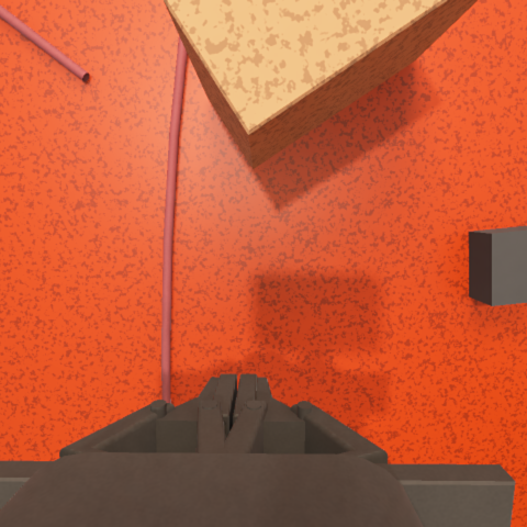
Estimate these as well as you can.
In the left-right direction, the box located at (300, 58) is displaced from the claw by 2.0 cm right.
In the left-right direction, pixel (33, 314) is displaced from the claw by 11.7 cm left.
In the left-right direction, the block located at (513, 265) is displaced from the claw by 13.3 cm right.
